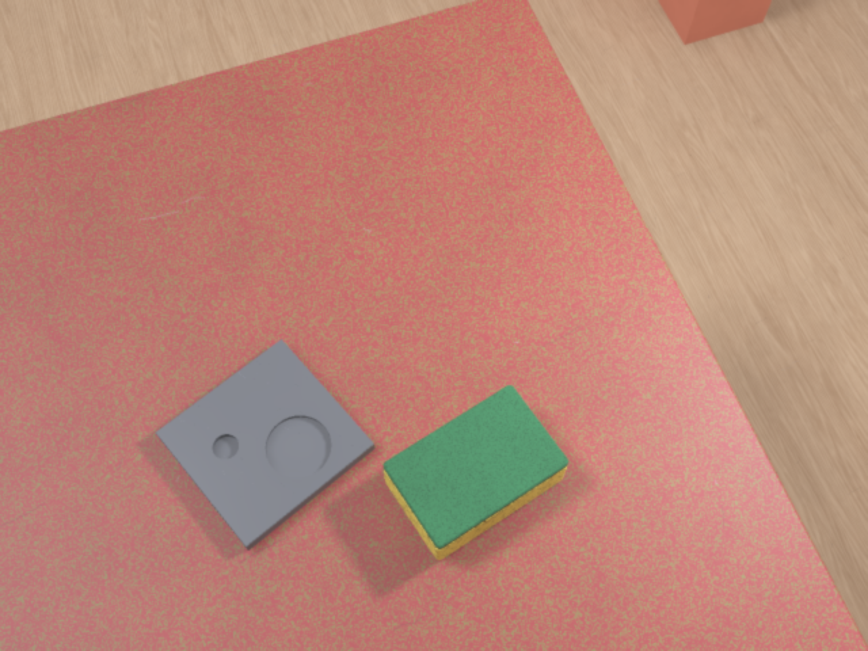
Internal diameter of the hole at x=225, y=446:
1.8 cm
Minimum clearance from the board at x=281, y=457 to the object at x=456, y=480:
2.2 cm
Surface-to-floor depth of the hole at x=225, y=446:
0.5 cm
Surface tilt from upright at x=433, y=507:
90 degrees
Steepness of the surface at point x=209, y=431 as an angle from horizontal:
1 degree
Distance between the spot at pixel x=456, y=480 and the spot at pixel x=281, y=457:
12.6 cm
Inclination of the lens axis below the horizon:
64 degrees
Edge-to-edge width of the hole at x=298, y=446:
4.5 cm
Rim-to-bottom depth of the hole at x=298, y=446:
0.3 cm
